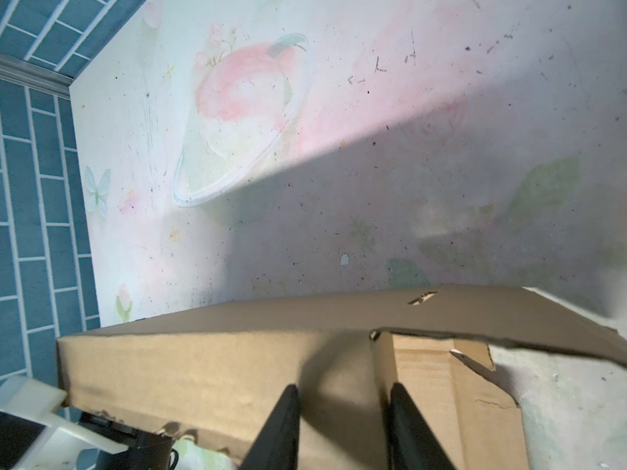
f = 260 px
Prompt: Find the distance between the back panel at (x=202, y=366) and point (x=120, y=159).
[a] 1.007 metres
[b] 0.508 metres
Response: [b]

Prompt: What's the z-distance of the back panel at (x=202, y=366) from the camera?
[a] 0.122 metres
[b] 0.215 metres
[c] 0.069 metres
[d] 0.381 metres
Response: [a]

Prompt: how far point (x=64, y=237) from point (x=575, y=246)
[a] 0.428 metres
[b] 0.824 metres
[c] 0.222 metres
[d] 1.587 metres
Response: [b]

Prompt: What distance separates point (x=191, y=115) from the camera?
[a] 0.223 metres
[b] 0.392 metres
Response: [b]

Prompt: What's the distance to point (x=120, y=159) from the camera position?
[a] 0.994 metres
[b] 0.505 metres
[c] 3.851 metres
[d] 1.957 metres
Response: [b]

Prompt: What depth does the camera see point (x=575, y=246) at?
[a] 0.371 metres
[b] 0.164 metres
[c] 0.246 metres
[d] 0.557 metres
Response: [b]

